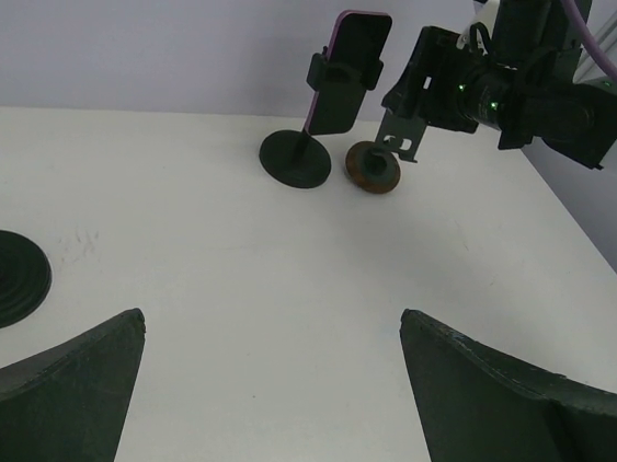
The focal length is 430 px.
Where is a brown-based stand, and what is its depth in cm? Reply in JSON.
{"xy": [374, 171], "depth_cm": 67.3}
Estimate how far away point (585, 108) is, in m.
0.348
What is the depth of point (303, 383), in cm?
46.4
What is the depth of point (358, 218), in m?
0.628
